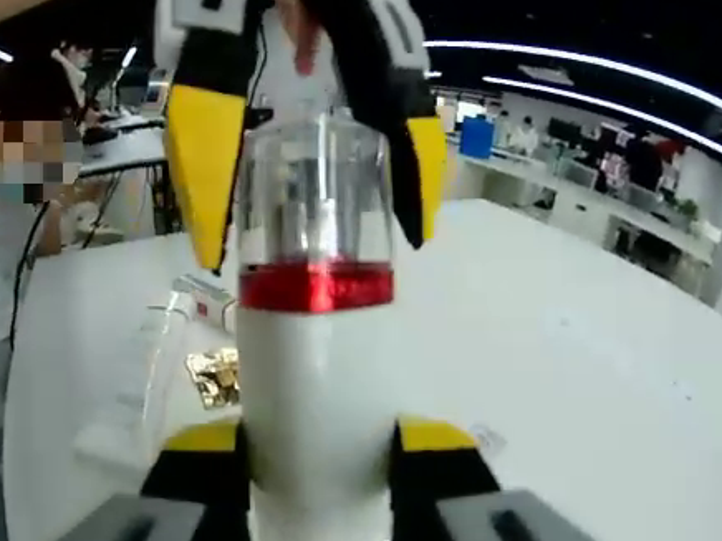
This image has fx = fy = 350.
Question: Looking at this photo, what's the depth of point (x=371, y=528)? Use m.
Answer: 0.091 m.

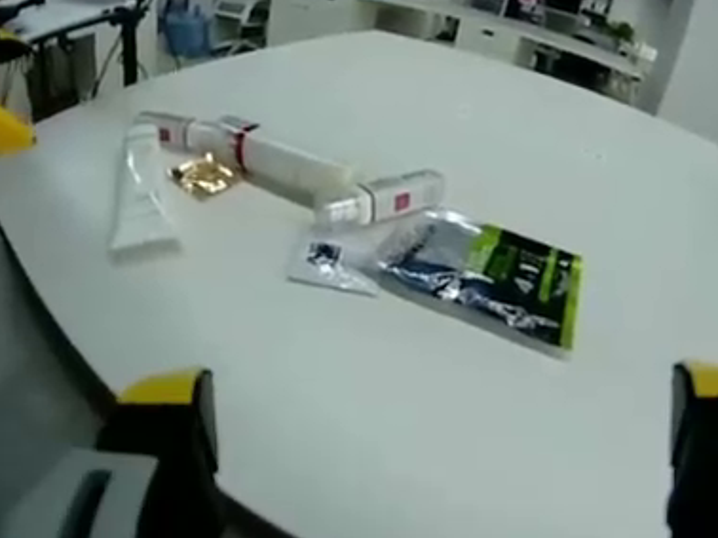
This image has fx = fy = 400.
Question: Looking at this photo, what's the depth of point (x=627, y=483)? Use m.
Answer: 0.164 m.

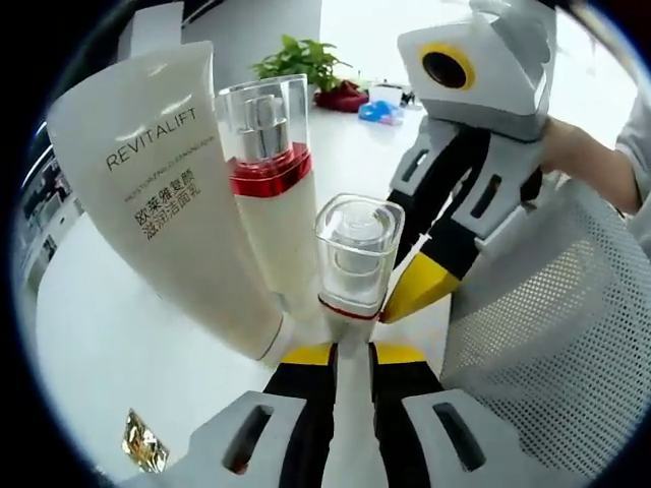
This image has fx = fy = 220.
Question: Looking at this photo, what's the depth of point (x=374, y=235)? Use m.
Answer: 0.068 m.

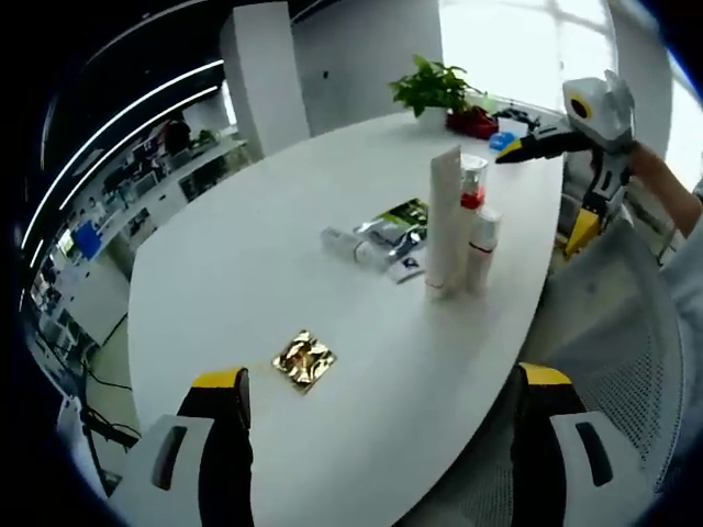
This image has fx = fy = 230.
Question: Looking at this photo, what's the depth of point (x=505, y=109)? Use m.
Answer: 1.002 m.

